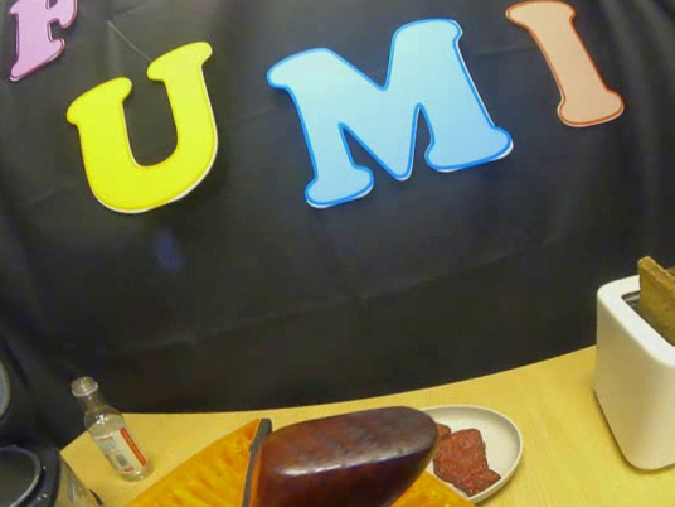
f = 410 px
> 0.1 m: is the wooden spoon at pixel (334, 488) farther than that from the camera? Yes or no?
no
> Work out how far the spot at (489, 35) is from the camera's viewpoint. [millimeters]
Somewhere near 584 mm.
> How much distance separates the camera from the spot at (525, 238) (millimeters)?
It's about 617 mm away.
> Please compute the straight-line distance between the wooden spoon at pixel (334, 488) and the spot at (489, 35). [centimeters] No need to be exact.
Looks like 77 cm.
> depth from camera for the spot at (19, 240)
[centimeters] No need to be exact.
Depth: 65 cm.
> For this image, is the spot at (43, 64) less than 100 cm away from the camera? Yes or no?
yes
